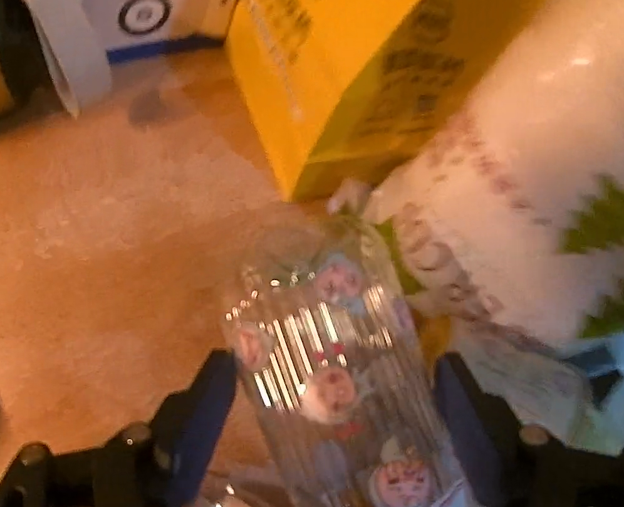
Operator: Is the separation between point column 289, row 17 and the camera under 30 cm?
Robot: yes
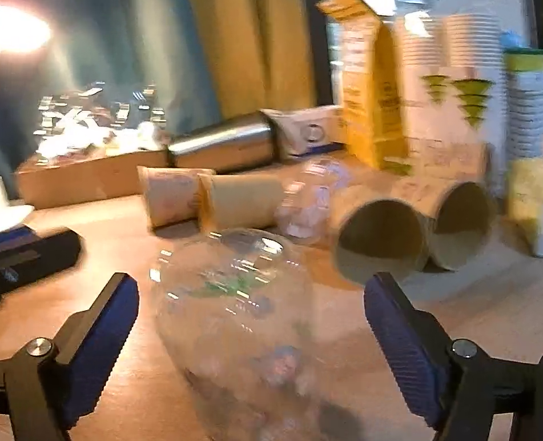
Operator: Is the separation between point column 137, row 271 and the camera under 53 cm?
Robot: yes
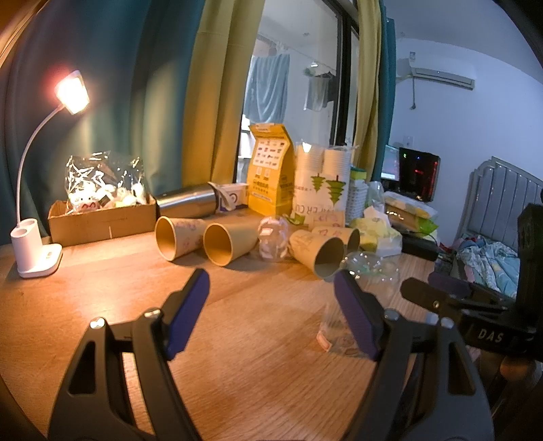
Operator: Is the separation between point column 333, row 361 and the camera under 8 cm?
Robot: no
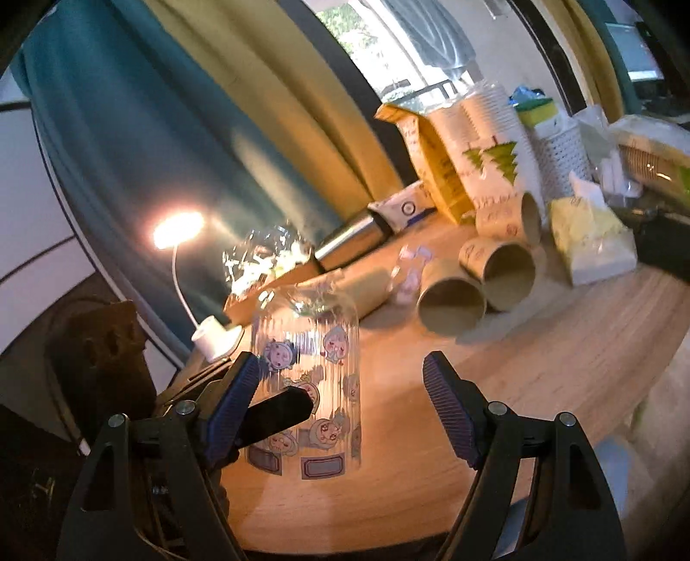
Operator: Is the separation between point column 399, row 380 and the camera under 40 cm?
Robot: yes
